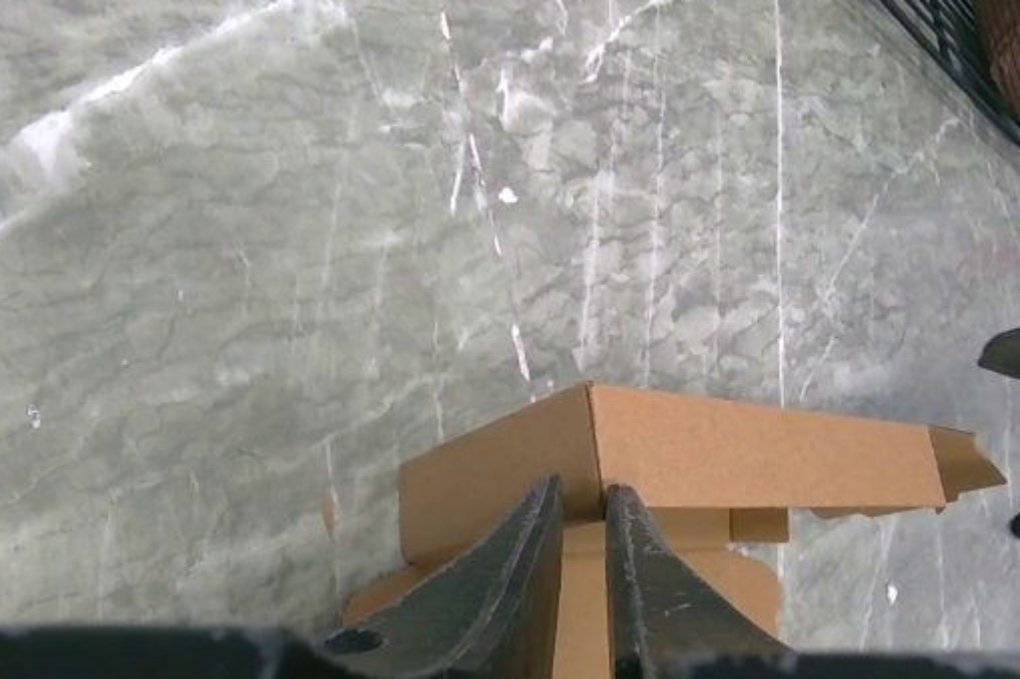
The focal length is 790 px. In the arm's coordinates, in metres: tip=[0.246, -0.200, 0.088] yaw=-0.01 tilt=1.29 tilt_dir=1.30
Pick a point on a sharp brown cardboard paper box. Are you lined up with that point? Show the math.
Sharp brown cardboard paper box: pixel (718, 467)
Where the gripper would land if it went straight down: (583, 500)
Error right in the image ≈ 0.032 m
Error up in the image ≈ 0.011 m
Image right, in the arm's axes = (cos(yaw), sin(yaw)) = (cos(-0.01), sin(-0.01)) = (1.000, -0.010)
Image up, in the arm's axes = (-sin(yaw), cos(yaw)) = (0.010, 1.000)
Move = error right × image right + error up × image up = 0.032 × (1.000, -0.010) + 0.011 × (0.010, 1.000) = (0.032, 0.011) m
Goal = tip + move = (0.246, -0.200) + (0.032, 0.011) = (0.278, -0.189) m
Length of the move = √(0.032² + 0.011²) = 0.034 m
Lined up (within 0.02 m)? 0.034 ≥ 0.02, so no
